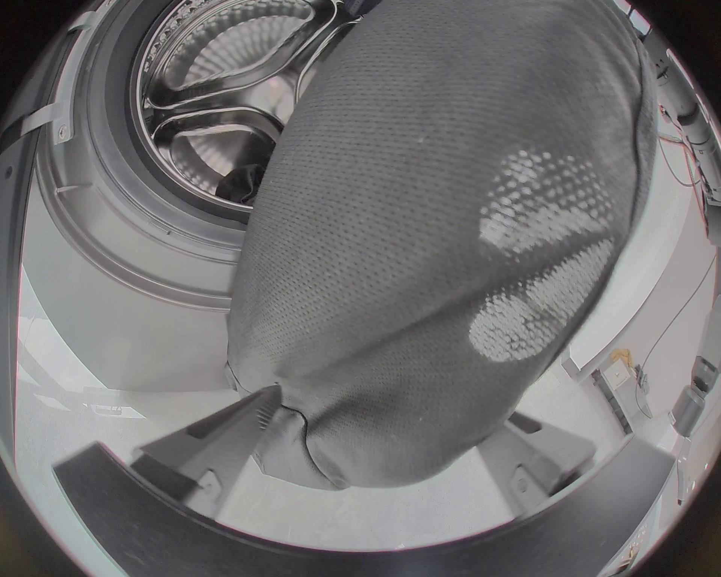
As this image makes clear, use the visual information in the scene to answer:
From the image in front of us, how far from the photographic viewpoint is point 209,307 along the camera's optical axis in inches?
6.77

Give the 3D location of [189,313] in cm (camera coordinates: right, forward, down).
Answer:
(-17.9, 16.3, 2.6)

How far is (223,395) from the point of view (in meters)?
0.288

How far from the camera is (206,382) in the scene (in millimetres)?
256

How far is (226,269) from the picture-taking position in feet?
0.533

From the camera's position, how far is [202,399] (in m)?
0.262

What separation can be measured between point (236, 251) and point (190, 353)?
172 millimetres

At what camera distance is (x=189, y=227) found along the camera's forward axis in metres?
0.121

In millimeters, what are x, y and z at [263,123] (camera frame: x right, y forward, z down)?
(-183, 274, -310)

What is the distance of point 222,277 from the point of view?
0.544 feet

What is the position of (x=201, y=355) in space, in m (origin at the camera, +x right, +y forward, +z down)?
(-0.216, 0.210, 0.091)

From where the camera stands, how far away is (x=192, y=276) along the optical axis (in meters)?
0.148

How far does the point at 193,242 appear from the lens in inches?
5.06

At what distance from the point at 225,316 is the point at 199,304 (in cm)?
3.3
